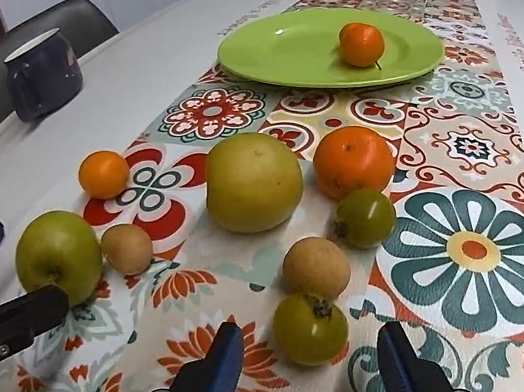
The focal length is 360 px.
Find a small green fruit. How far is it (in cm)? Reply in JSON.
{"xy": [311, 329], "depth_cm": 12.7}
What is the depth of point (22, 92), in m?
0.26
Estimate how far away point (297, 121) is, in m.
0.25
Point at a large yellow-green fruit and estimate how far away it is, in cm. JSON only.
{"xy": [254, 183], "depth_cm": 15.4}
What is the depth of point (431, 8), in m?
0.46
